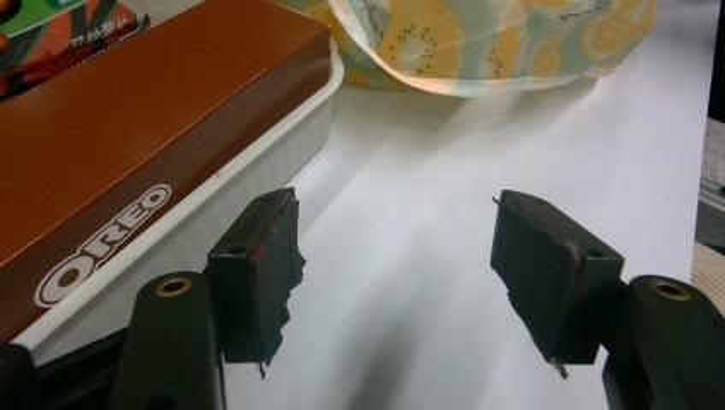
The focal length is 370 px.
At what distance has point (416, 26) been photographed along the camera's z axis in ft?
0.517

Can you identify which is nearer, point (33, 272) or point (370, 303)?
point (33, 272)

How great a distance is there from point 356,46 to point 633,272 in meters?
0.165

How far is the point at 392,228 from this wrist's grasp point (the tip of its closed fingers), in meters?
0.049

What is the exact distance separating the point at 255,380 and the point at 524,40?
16.5 centimetres

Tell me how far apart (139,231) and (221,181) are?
0.028 m

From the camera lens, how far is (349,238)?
157mm

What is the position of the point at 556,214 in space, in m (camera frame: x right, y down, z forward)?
(0.044, 0.002, 0.085)

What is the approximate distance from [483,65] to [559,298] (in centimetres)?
11.3

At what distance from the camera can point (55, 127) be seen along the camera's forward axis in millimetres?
102

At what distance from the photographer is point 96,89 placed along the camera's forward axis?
0.111 metres

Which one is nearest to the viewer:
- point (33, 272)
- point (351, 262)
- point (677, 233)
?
point (33, 272)

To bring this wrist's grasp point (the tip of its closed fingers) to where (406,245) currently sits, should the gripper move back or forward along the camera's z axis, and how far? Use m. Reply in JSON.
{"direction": "forward", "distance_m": 0.045}

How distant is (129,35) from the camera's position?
207mm

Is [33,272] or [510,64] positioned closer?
[33,272]

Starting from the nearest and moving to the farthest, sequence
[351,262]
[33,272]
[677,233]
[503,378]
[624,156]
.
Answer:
[33,272] < [503,378] < [351,262] < [677,233] < [624,156]

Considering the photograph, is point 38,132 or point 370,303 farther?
point 370,303

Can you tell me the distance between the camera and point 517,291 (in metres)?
0.088

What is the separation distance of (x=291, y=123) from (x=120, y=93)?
0.178 ft

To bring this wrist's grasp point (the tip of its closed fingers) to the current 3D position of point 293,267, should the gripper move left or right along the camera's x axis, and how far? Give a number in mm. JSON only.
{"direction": "left", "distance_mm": 27}

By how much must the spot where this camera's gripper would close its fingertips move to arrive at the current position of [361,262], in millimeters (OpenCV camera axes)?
(-10, 16, 38)

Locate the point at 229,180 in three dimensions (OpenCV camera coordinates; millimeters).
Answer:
(-45, -9, 127)

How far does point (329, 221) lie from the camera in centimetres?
16.1

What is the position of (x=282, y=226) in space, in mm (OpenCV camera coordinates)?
(-18, 5, 85)

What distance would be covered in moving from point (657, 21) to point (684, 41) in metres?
0.030

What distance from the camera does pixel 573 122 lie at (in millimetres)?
216

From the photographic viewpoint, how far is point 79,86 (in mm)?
112
